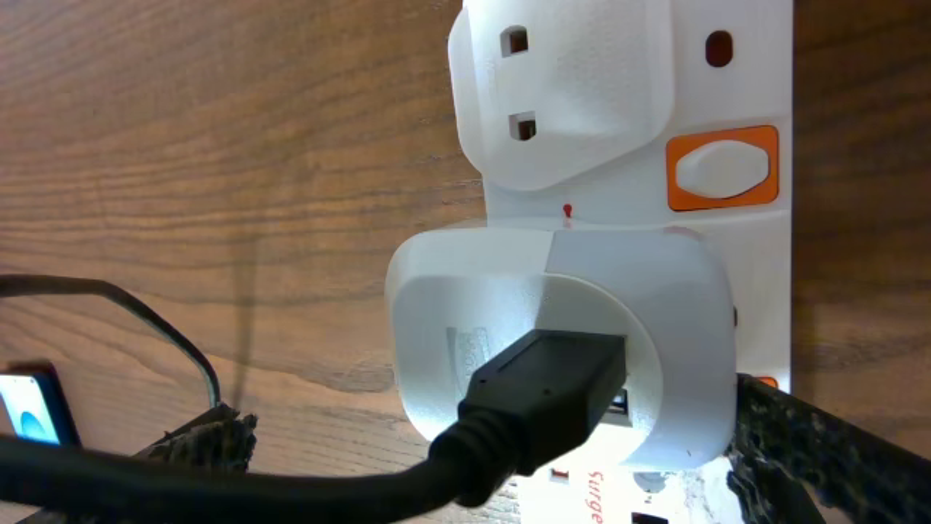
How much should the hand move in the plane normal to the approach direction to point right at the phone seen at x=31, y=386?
It's 28.3 cm to the left and 13.2 cm down in the gripper's frame.

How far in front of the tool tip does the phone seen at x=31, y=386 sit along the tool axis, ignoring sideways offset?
I'd say 17.1 cm.

